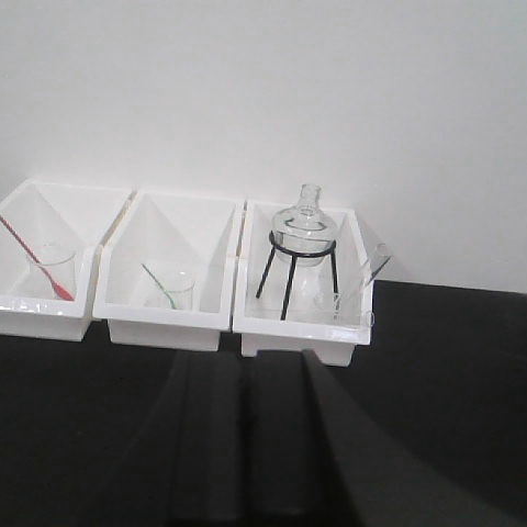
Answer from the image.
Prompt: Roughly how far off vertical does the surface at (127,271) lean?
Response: About 4°

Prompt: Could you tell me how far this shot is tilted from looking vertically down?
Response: About 60°

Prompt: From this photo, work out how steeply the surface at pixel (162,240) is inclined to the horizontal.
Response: About 79°

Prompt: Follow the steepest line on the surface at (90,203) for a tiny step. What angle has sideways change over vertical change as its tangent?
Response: About 6°

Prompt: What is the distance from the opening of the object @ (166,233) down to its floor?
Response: About 11 cm

